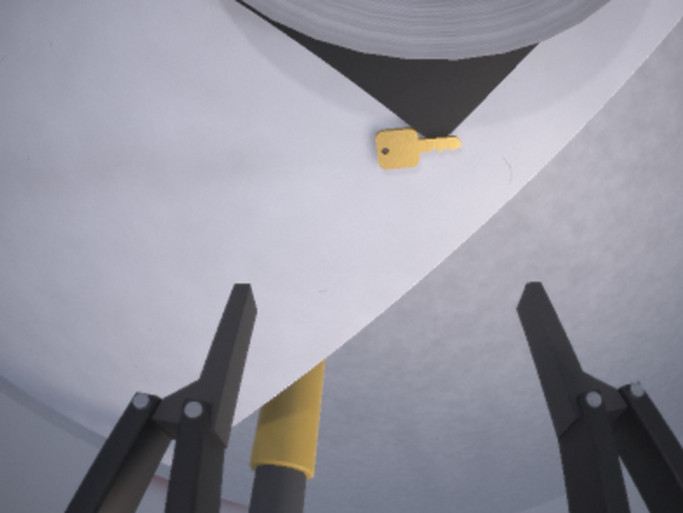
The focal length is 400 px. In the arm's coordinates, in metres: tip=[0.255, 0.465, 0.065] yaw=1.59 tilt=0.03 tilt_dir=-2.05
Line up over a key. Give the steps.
Key: at (409, 146)
Spot straight below the gripper: (384, 159)
Offset right in the image: about 0.013 m
Offset up in the image: about 0.008 m
Image right, in the arm's axes = (cos(yaw), sin(yaw)) = (cos(1.59), sin(1.59)) = (-0.019, 1.000)
Image up, in the arm's axes = (-sin(yaw), cos(yaw)) = (-1.000, -0.019)
Move = offset right * image right + offset up * image up = 0.013 * (-0.019, 1.000) + 0.008 * (-1.000, -0.019) = (-0.008, 0.013) m
Goal = tip + move = (0.255, 0.465) + (-0.008, 0.013) = (0.247, 0.478) m
Distance to move = sqrt((-0.008)^2 + 0.013^2) = 0.015 m
Lined up before the move (within 0.02 m)? 0.015 < 0.02, so yes
